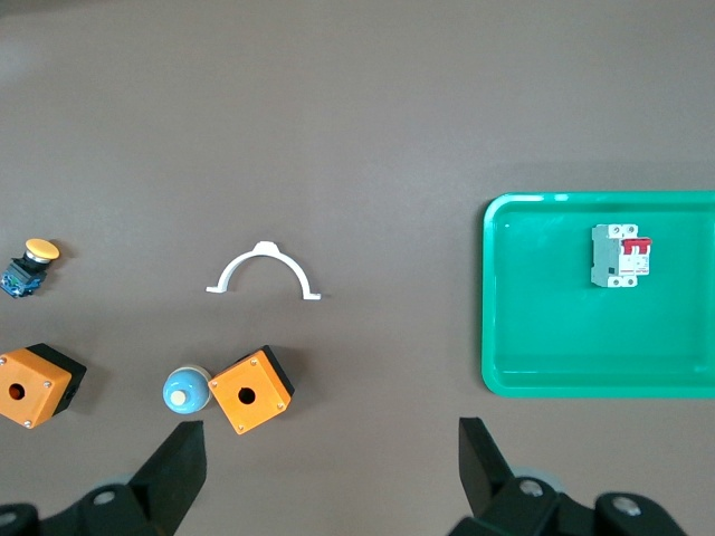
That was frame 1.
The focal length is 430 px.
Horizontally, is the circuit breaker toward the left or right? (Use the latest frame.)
right
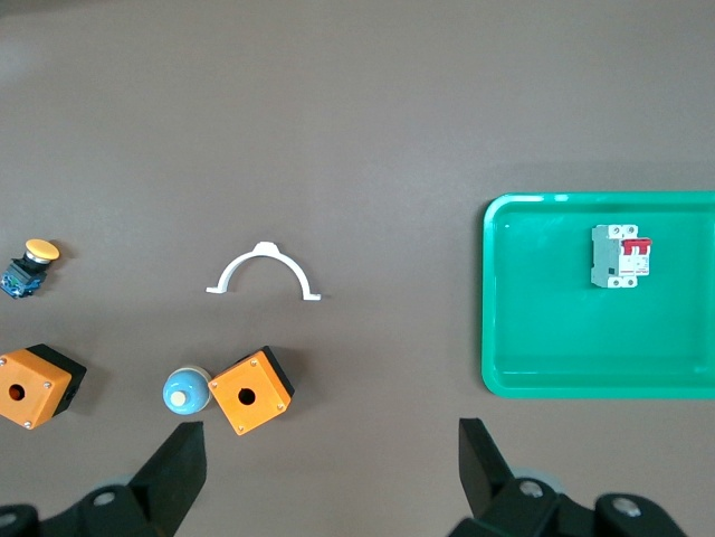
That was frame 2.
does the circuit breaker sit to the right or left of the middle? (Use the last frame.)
right
